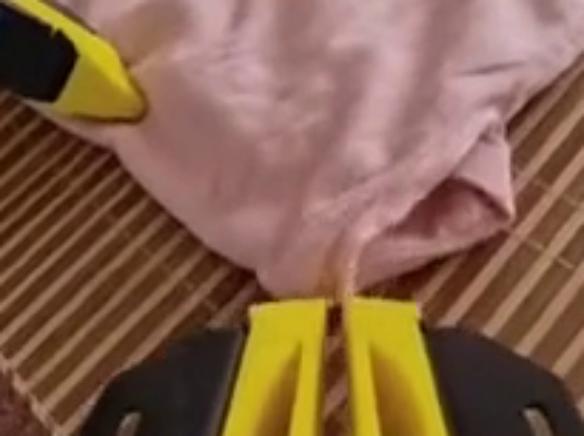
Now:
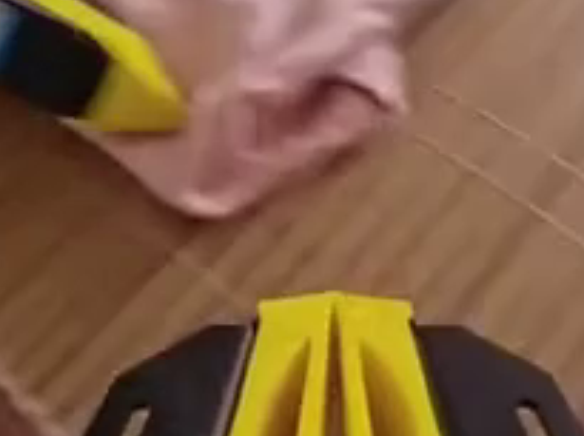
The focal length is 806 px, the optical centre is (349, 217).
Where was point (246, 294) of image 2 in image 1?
hidden
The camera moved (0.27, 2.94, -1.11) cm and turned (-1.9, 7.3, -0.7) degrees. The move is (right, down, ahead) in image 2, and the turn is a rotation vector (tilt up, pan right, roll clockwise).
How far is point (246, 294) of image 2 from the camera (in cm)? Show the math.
Same point in image 1: hidden, so can't triangulate
Depth ≈ 24.0 cm
